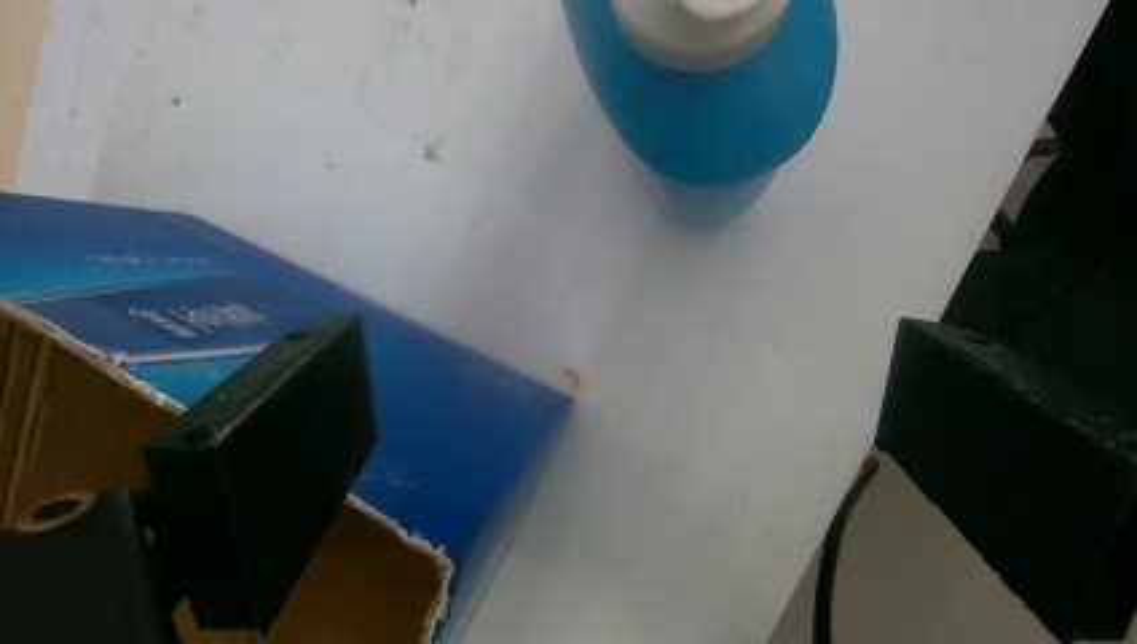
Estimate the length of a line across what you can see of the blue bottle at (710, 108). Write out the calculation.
Physical span ≈ 4.6 cm
Opposite edges: (602, 108), (824, 108)
Span in the image = 824 - 602 = 222 px
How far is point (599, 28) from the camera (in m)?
0.117
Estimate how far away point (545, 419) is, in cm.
25.6
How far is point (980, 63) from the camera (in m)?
0.250
